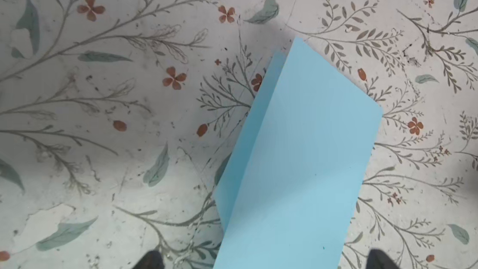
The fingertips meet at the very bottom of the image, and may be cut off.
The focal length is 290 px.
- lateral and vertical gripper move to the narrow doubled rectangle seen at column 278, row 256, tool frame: right by 1 cm, down by 5 cm
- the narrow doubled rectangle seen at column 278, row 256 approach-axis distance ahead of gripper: 4 cm
